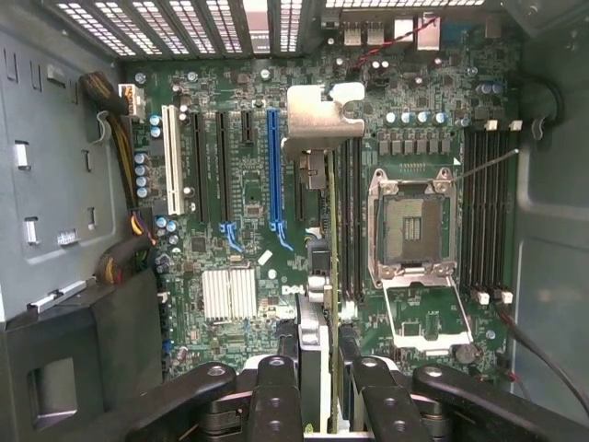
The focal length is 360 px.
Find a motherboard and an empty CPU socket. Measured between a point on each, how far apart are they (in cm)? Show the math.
Motherboard: at (249, 198), depth: about 30.4 cm
Empty CPU socket: at (410, 225), depth: about 30.9 cm
Difference in the image plane: about 13.9 cm
Depth difference = 30.9 - 30.4 = 0.5 cm
Distance = sqrt(difference in the image plane^2 + depth difference^2) = sqrt(13.9^2 + 0.5^2) = 13.9 cm
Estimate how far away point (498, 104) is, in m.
0.30
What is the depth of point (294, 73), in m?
0.29
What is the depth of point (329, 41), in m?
0.28
